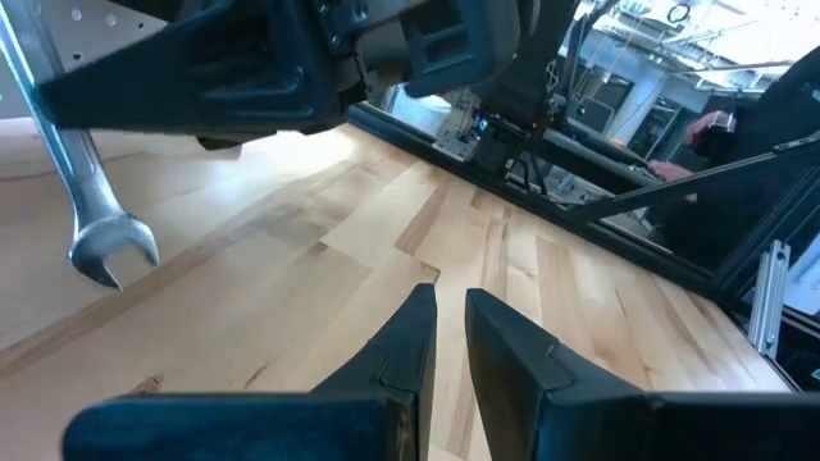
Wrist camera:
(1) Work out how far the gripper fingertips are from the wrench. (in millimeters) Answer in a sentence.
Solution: The gap between the jaw tips and the wrench is about 113 mm.
